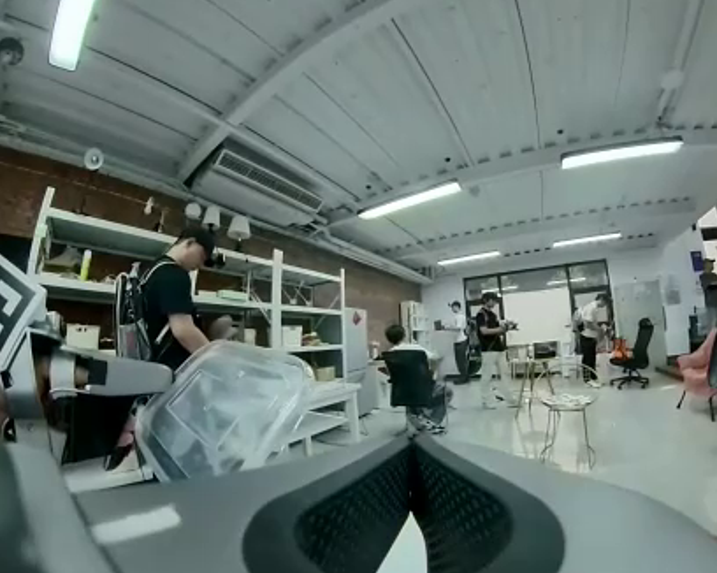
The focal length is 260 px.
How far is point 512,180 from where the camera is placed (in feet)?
8.512

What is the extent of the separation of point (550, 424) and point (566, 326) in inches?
94.99

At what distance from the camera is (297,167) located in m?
2.479

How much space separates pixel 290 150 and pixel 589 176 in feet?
10.729

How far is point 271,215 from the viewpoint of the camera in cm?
299.2

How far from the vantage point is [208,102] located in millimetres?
1774

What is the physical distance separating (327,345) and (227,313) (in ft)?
3.515

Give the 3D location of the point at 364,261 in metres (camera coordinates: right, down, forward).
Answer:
(0.093, -0.412, 4.287)

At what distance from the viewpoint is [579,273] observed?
3.581 metres

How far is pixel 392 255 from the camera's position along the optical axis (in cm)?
484.7

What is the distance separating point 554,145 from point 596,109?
21.70 inches

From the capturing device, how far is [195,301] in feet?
6.302

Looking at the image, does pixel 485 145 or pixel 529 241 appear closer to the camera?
pixel 485 145

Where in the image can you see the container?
(217, 406)

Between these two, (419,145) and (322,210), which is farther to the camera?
(322,210)

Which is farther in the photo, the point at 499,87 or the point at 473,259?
the point at 473,259

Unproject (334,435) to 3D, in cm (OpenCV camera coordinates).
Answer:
(-30.0, 155.4, 260.0)

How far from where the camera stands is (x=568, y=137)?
180.7 cm
